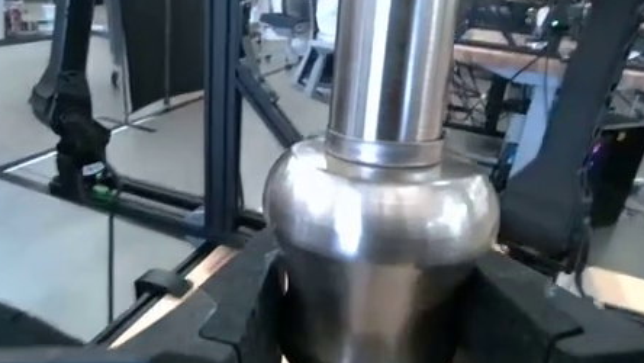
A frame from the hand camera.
What is the true 3D distance from the spot at x=369, y=186 to the spot at x=499, y=260 (centimeters)?
3.1

How far back from the lens is the spot at x=409, y=269 (centimeters)?
7.3

Which sits closer to the camera, the spot at x=499, y=260 or the spot at x=216, y=70, in this frame?
spot at x=499, y=260

Depth estimate for the spot at x=369, y=186, please. Use centimeters.
7.4

Please determine how far apart the spot at x=216, y=70 and the spot at x=361, y=122 are. Use centimeters.
45.8

Is distance camera to the spot at x=361, y=122 smaller than 5 centimeters? Yes or no?
No

Camera distance of the spot at x=535, y=324 (centimeters)?
6.5

Say the depth of the spot at x=266, y=105. Use centimeters.
51.5

